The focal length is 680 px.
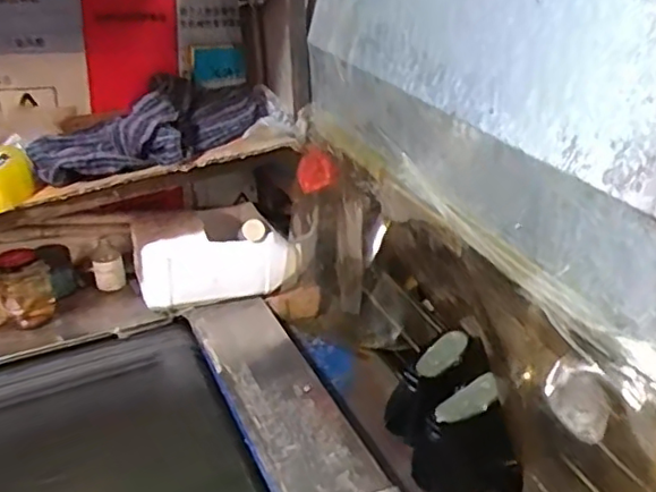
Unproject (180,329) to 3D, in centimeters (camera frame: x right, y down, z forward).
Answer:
(-24.2, 13.7, 110.7)

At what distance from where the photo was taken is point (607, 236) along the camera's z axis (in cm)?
55.6

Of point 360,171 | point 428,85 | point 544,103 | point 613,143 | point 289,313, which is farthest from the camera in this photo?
point 289,313

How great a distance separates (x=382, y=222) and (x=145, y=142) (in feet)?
1.18

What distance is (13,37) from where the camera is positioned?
99.9cm

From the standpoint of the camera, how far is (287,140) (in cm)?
101.9

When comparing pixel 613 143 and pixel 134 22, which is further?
pixel 134 22

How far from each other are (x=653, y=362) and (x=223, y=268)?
725 millimetres

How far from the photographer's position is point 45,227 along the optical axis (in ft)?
3.72

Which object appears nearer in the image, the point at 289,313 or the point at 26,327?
the point at 26,327

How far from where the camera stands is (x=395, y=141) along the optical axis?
85.0 cm

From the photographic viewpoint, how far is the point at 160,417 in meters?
0.93

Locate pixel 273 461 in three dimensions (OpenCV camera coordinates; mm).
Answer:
(-68, 269, 840)

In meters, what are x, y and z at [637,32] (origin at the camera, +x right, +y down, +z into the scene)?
(0.243, -0.168, 0.531)

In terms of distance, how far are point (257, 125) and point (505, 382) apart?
1.813 ft

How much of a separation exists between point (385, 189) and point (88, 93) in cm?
52.8

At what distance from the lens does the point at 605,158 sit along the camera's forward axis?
1.784 feet

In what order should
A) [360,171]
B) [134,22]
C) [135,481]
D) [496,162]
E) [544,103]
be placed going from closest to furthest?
[544,103]
[496,162]
[135,481]
[360,171]
[134,22]

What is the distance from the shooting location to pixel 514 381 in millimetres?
843

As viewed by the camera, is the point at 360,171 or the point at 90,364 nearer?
the point at 360,171

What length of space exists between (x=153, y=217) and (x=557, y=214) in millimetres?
794

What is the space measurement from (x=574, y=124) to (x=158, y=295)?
0.76m

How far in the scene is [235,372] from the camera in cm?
98.2
